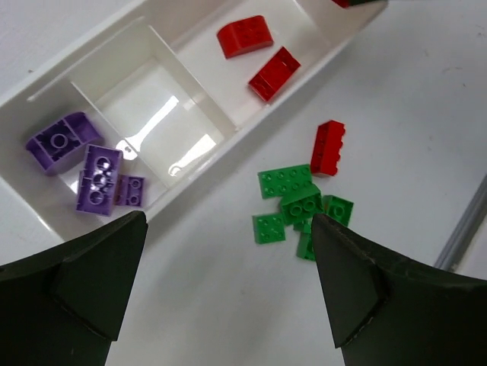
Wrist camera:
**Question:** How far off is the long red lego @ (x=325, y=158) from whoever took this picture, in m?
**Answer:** 0.344

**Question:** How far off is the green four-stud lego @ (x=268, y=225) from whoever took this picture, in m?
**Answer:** 0.336

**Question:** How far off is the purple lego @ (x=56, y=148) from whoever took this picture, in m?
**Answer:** 0.274

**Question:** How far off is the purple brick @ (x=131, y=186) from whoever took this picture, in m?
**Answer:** 0.304

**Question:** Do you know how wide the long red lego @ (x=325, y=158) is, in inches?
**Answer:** 1.2

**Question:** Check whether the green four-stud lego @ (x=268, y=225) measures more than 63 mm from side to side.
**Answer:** nope

